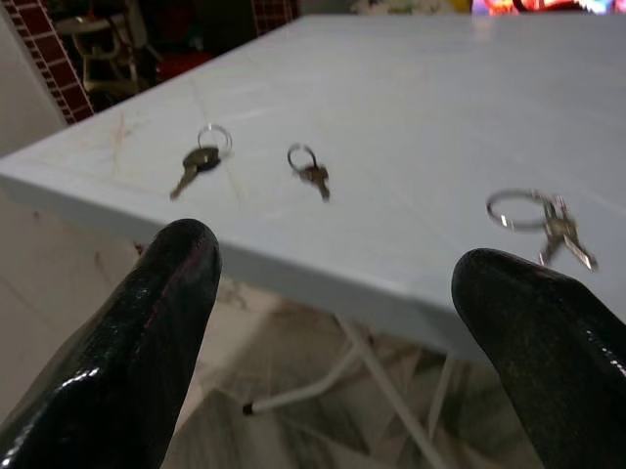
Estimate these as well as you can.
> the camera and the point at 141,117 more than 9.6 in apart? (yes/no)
yes
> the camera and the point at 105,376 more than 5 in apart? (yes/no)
no
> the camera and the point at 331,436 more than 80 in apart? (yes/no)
no
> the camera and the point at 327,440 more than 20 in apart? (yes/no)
yes
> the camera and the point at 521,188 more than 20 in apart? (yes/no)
no
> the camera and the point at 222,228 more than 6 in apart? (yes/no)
yes
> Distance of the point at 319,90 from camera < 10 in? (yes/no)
no
